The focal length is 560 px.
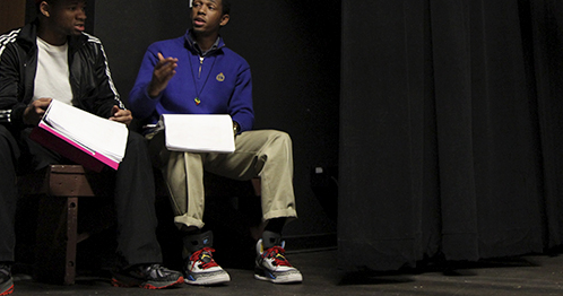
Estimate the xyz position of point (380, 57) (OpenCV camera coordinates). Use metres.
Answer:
(0.32, -0.30, 1.81)

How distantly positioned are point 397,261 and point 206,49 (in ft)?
3.54

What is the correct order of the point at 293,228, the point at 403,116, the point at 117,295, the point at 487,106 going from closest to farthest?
the point at 117,295 → the point at 403,116 → the point at 487,106 → the point at 293,228

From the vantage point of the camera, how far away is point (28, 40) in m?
1.84

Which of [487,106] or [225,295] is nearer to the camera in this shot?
[225,295]

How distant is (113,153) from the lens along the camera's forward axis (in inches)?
66.5

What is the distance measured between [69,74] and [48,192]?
1.46 ft

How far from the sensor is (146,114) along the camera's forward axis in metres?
1.99

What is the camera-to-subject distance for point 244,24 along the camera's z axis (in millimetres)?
2680

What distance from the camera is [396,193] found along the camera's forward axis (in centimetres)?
180

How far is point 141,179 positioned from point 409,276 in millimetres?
947

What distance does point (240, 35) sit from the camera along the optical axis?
265 centimetres

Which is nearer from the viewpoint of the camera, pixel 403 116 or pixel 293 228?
pixel 403 116

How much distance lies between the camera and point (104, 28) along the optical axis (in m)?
2.16

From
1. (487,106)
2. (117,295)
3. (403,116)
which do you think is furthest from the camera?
(487,106)

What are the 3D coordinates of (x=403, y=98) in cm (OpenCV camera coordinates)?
(40, -16, 184)

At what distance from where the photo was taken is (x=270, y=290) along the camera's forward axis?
5.41ft

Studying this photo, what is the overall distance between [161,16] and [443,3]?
1132 millimetres

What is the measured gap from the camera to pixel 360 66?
1.79 m

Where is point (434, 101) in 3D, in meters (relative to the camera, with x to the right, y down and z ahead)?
(0.55, -0.17, 1.99)

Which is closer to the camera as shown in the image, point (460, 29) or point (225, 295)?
point (225, 295)

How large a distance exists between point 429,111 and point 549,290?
71 centimetres

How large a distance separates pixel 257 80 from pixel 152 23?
62cm
